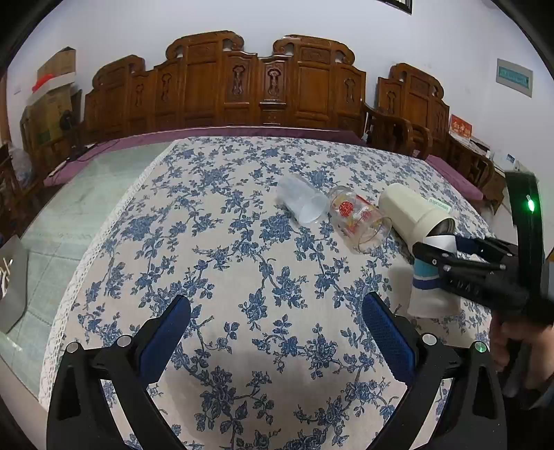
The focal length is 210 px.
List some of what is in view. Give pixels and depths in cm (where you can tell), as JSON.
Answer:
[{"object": "cream steel-lined tumbler", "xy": [412, 211], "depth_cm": 27.6}, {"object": "clear plastic cup", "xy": [303, 203]}, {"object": "blue floral tablecloth", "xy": [215, 249], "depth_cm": 28.3}]

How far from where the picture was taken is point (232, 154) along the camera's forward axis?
0.528 metres

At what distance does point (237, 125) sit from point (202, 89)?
0.346 meters

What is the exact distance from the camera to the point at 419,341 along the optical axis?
0.063m

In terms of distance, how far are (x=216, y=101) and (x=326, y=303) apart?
1.319 meters

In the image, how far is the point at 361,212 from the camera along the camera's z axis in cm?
27.7

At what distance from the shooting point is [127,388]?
0.133 ft

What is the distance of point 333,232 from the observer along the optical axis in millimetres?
326

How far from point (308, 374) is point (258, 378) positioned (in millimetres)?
48

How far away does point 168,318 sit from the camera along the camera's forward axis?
3.32 inches

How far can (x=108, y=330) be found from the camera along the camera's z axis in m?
0.173

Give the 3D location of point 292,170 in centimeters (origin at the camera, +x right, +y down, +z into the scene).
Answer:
(3.6, -15.1, 47.6)

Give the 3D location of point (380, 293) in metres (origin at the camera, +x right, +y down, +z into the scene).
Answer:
(0.135, 0.076, 0.247)

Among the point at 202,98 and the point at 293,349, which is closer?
the point at 293,349

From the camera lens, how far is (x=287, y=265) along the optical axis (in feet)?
0.894

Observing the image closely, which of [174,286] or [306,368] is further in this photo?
[174,286]

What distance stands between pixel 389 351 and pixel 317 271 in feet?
0.629

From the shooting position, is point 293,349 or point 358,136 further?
point 358,136
